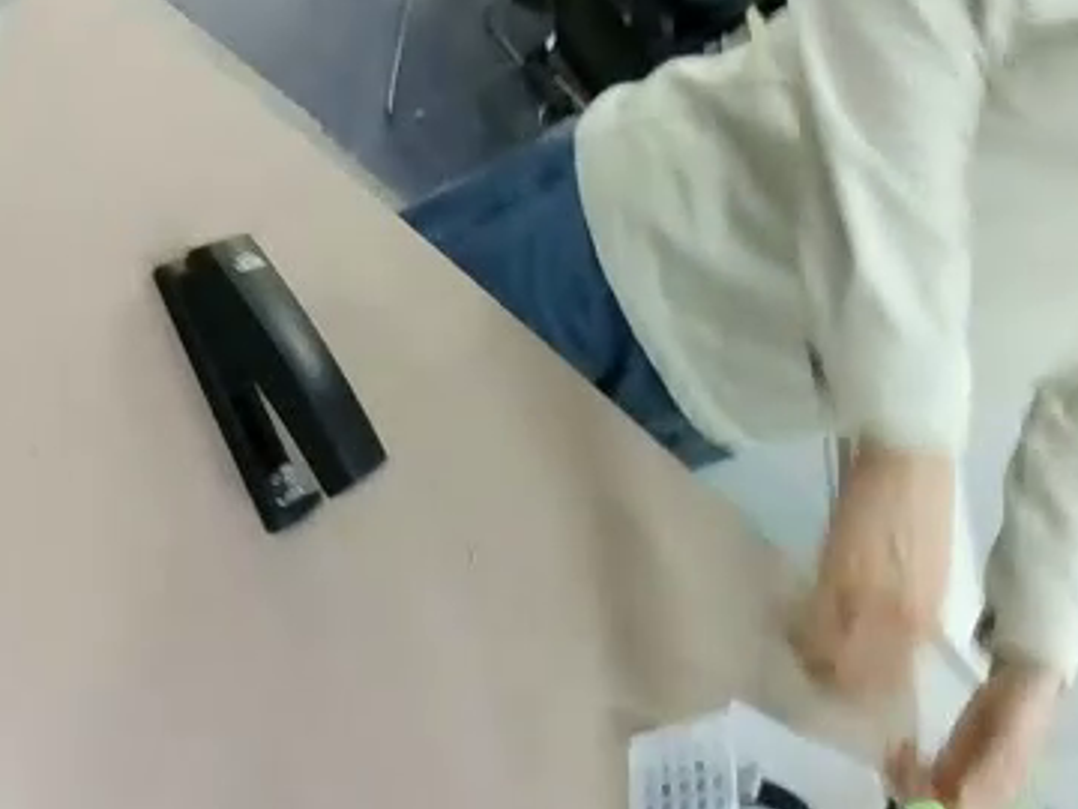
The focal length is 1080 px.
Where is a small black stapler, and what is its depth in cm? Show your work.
Pixel: (265, 364)
Edge pixels: (204, 247), (327, 494)
Apparent size = √((327 - 204)² + (494 - 247)²) = 276 px
Real size ≈ 11.1 cm
Distance = focal length × real size / apparent size = 1080 × 11.1 / 276 = 43.4 cm
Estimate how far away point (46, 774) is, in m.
0.333
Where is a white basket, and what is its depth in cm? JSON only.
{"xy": [690, 768], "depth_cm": 62.4}
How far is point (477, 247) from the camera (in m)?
0.793
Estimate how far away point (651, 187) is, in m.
0.728
